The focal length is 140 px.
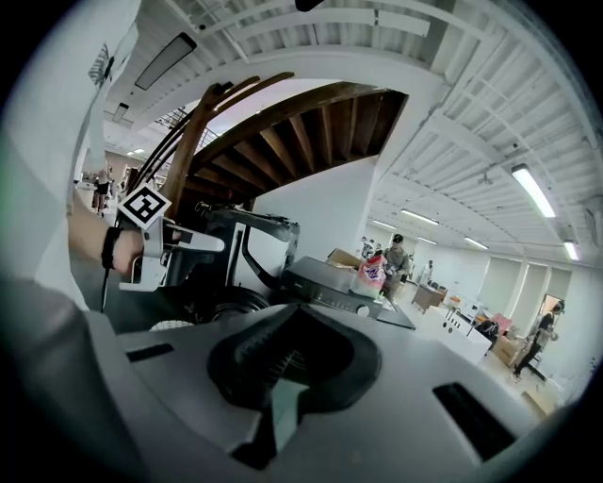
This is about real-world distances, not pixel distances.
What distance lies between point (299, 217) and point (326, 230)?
1.556 ft

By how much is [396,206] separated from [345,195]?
279.7 centimetres

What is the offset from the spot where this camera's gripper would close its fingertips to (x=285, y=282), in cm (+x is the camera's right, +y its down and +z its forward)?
(-7.8, 21.4, 68.3)

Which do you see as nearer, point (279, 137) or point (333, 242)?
point (279, 137)

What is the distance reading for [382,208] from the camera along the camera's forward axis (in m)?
4.034

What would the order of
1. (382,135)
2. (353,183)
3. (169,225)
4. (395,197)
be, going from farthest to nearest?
(395,197)
(353,183)
(382,135)
(169,225)

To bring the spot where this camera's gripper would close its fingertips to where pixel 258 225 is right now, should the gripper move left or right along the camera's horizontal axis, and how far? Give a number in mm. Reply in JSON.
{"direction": "left", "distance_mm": 289}

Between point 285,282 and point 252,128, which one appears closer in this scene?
point 285,282

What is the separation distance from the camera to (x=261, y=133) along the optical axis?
3.350ft

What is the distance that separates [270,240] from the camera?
0.979m

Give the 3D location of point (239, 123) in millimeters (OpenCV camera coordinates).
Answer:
(-534, -990, 986)

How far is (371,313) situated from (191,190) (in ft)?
7.173

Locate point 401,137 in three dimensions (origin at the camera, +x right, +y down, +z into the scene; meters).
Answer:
(1.106, -1.083, 1.160)

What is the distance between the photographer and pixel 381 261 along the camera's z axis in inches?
30.50

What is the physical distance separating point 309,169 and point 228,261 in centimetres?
168.4

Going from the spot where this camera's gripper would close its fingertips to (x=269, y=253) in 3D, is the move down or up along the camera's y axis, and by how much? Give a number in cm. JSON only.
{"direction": "down", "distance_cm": 6.9}

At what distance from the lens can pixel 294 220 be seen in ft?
7.298

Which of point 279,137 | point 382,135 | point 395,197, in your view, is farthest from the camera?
point 395,197

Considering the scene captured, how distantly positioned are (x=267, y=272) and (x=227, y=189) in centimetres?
150.8

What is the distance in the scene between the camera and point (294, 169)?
1.909 meters

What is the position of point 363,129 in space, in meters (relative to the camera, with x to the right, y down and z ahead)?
(0.729, -1.243, 1.342)

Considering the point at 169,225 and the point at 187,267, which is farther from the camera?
the point at 187,267

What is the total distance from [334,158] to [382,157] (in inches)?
27.82

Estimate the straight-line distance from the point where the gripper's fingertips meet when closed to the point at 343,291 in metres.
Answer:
0.703

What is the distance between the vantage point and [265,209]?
2.319 m

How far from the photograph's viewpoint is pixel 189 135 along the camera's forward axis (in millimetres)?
1001

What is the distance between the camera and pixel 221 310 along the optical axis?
64.1 centimetres
